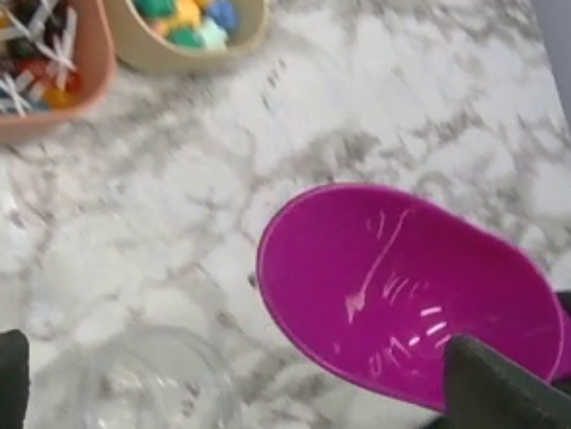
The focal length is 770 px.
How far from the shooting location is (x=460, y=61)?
0.679 metres

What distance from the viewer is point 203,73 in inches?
18.99

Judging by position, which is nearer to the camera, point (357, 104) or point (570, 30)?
point (357, 104)

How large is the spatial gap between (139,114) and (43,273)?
0.113 m

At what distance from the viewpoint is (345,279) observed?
218 mm

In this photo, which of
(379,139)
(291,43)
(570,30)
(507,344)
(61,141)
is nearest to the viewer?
(507,344)

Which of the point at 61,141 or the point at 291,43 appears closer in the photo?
the point at 61,141

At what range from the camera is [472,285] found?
25.3 cm

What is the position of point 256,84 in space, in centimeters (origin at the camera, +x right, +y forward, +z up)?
(-2.0, 51.0, 8.5)

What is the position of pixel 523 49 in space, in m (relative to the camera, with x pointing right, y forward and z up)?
(0.231, 0.755, 0.159)

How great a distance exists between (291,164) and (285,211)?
0.324 m

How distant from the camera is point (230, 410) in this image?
441mm

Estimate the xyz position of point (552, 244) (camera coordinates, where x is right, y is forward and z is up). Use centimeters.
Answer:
(24.9, 71.7, -2.9)

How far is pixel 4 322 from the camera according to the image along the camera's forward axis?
1.199 ft

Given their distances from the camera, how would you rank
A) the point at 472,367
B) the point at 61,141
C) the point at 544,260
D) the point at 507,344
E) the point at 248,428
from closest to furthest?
the point at 472,367, the point at 507,344, the point at 61,141, the point at 248,428, the point at 544,260

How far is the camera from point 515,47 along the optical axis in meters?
0.747

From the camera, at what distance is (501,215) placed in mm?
672

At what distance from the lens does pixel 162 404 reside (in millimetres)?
413

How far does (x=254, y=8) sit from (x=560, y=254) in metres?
0.408

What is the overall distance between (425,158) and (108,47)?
0.306 m

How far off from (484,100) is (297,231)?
0.532m

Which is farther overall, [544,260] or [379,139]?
[544,260]
